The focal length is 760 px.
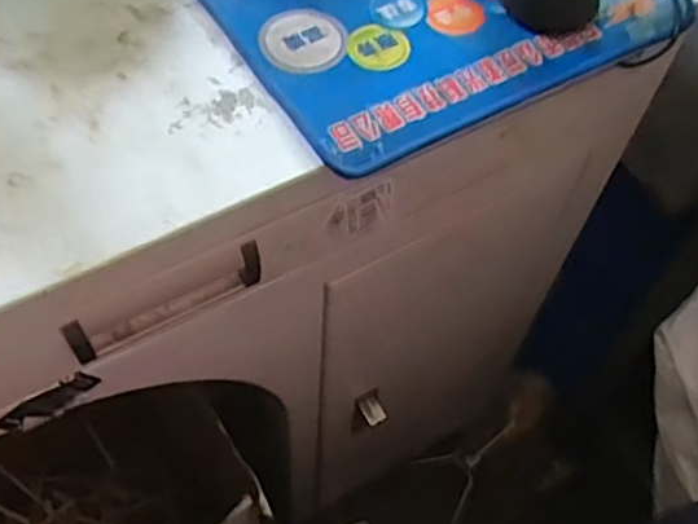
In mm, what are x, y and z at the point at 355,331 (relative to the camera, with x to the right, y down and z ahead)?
(5, 54, 578)

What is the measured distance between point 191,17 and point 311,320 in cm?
20.3

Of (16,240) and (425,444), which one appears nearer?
(16,240)

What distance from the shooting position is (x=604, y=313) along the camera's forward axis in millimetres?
878

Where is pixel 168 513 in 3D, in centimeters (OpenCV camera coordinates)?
(-20.8, 28.9, 85.0)

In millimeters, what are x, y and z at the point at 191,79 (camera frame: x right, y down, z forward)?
(-86, -98, 422)

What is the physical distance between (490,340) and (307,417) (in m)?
0.255

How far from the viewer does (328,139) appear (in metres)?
0.398

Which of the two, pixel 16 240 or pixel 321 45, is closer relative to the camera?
pixel 16 240

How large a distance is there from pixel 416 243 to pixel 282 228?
0.443 feet

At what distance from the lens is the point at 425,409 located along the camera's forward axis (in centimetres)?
90.5

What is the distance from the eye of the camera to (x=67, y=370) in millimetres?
404

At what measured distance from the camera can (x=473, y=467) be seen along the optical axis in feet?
3.494

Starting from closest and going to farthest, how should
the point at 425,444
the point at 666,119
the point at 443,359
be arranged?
the point at 666,119 → the point at 443,359 → the point at 425,444

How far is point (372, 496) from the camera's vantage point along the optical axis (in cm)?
101.9

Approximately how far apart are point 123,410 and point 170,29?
20.62 inches

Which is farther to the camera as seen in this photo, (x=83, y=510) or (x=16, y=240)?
(x=83, y=510)

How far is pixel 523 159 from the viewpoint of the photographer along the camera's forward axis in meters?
0.508

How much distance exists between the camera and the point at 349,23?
0.447 metres

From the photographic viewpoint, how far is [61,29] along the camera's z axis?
0.436m

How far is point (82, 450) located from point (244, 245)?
0.549m

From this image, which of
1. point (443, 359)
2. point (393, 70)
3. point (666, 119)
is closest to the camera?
point (393, 70)

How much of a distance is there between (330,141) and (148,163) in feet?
0.305
